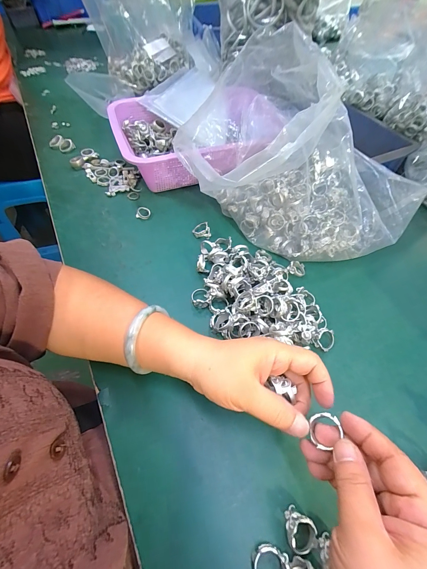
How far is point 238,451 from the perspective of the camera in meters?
0.246

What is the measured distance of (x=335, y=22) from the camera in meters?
0.932

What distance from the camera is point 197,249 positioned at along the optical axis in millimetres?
387

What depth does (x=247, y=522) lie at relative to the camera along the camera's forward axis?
0.722ft

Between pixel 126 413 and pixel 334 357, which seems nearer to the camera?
pixel 126 413

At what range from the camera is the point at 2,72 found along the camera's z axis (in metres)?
0.680

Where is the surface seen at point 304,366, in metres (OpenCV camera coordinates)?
(0.075, 0.068, 0.213)

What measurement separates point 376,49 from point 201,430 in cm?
82.0

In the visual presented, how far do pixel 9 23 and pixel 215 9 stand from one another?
2.243 ft

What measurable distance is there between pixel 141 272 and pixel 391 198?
0.390 metres

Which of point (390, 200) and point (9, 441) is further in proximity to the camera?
point (390, 200)

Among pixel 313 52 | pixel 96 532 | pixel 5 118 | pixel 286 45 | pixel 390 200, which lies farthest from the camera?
pixel 5 118

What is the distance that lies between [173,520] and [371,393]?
0.233 m

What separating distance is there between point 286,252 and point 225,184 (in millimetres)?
141

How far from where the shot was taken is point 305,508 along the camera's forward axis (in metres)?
0.225

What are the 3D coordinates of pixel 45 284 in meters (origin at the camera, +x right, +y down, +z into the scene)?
(-0.158, 0.000, 0.239)

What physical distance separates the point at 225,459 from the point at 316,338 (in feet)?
0.531

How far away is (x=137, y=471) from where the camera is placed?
0.237 metres

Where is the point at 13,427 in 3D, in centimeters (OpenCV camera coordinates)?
(-12.8, 9.2, 16.4)

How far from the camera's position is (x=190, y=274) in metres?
0.358

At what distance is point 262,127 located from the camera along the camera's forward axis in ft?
1.366

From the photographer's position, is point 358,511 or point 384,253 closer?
point 358,511

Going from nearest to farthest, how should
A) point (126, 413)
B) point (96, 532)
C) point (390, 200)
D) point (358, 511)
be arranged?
point (358, 511) → point (96, 532) → point (126, 413) → point (390, 200)
